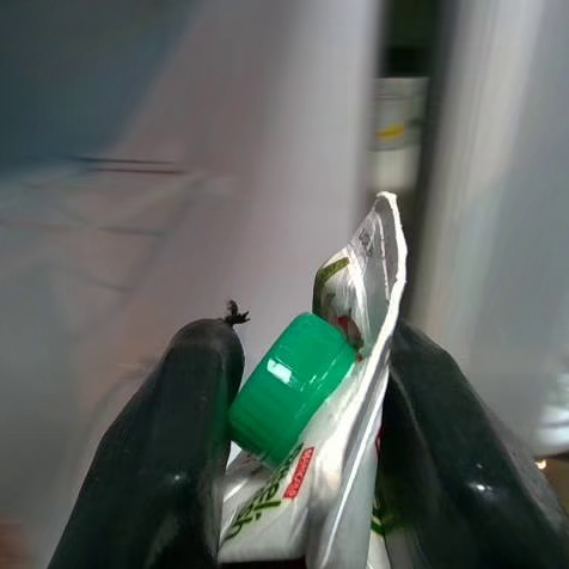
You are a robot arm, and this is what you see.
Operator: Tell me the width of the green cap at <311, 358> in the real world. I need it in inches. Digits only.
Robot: 0.4
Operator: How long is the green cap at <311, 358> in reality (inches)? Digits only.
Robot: 1.0
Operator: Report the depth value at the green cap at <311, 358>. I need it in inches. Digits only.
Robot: 3.0
